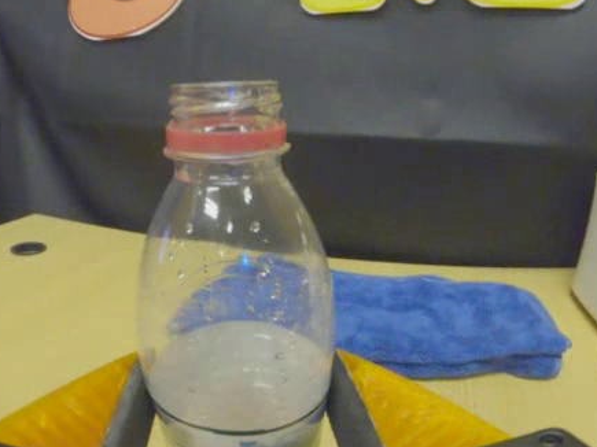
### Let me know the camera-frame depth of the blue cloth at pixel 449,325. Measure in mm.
385 millimetres.

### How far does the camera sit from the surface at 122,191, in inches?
28.1 inches.

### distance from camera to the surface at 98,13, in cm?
64.9 centimetres.

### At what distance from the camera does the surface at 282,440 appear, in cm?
11.8 centimetres.

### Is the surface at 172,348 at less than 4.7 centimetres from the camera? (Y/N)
N.

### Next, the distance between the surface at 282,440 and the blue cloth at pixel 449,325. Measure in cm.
30.6 centimetres.

